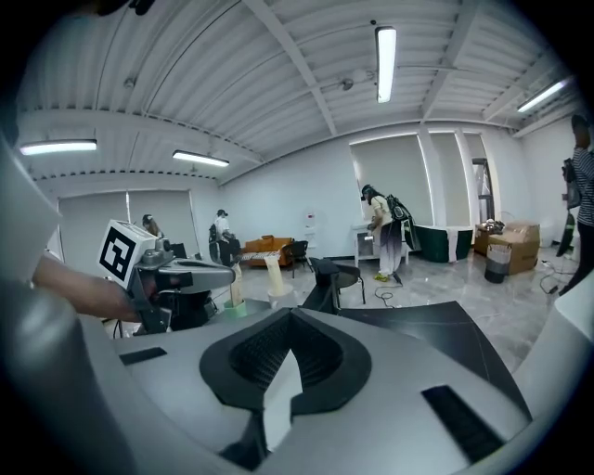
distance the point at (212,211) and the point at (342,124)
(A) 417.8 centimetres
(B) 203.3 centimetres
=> A
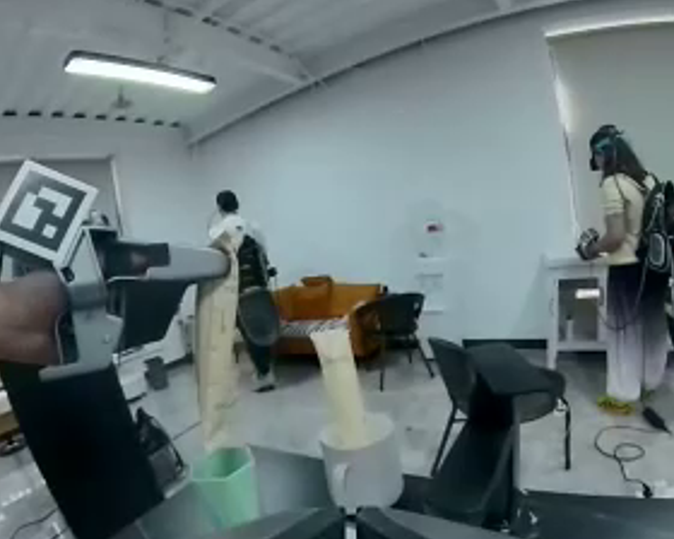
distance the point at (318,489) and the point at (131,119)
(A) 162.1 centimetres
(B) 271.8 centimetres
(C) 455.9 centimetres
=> C
